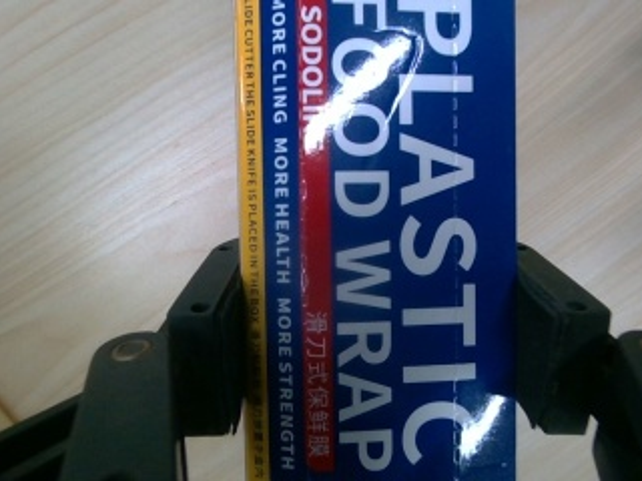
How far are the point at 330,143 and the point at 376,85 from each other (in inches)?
0.52

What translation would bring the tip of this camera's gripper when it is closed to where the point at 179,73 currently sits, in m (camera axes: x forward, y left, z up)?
(0.092, 0.078, 0.086)

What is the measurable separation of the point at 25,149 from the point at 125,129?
0.149 feet

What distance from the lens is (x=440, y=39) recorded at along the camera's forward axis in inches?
3.06

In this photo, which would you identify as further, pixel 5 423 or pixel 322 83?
pixel 5 423

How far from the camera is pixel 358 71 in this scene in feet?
0.256

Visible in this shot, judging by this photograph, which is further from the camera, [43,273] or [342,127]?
[43,273]

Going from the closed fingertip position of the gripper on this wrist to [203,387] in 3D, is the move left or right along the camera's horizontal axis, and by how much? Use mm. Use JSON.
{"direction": "left", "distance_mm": 31}

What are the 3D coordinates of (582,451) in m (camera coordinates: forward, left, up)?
(0.246, -0.150, -0.122)

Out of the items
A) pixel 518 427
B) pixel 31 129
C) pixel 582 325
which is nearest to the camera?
pixel 582 325

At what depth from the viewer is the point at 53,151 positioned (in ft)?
0.661

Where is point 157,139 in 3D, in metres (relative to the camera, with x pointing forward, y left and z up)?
(0.206, 0.077, 0.048)

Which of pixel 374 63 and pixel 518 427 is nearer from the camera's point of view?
pixel 374 63

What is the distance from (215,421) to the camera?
74 millimetres

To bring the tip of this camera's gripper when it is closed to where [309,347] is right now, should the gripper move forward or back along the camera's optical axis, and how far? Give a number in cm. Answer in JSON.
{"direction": "back", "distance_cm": 3.2}

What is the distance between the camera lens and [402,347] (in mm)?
80

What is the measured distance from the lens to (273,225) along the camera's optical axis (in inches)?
3.18

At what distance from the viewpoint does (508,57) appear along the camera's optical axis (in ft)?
0.252

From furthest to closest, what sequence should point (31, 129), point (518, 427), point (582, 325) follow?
point (518, 427), point (31, 129), point (582, 325)

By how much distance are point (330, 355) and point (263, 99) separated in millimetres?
48

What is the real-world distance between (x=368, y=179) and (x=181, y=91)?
15.8 cm

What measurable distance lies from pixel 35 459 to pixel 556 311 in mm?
82

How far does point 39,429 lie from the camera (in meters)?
0.063

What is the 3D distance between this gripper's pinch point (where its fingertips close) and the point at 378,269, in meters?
0.033

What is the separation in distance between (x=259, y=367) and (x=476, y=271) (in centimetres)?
4.4

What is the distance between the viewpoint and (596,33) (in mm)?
226

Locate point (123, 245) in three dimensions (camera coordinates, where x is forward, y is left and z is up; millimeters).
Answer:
(208, 94, -2)
